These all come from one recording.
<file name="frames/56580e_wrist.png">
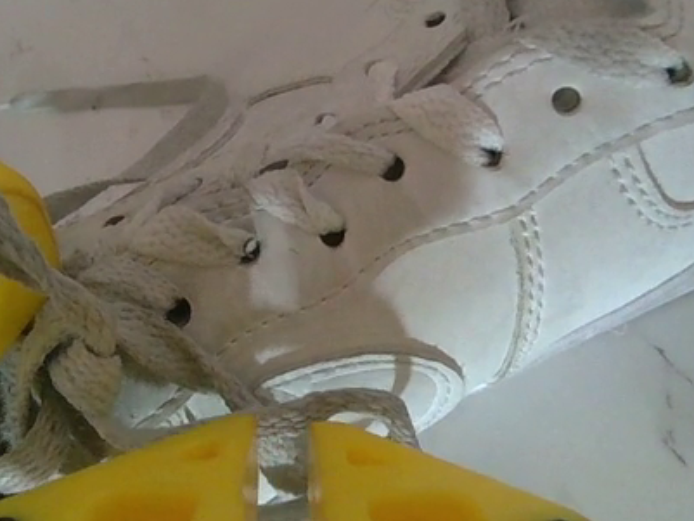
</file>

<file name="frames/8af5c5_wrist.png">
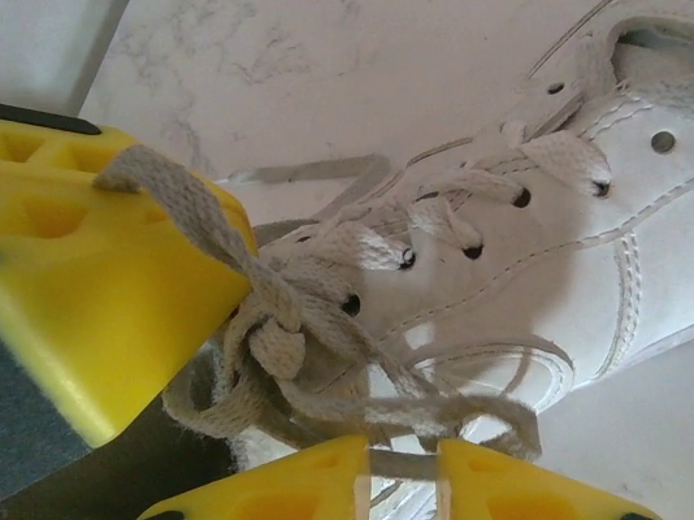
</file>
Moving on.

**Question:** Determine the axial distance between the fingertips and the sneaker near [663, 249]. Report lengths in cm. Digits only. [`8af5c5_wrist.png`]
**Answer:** 1.9

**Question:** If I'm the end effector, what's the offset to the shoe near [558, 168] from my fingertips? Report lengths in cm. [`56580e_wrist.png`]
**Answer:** 3.9 right / 3.4 up / 2.1 forward

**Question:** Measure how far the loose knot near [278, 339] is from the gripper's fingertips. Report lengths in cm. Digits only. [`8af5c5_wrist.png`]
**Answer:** 3.3

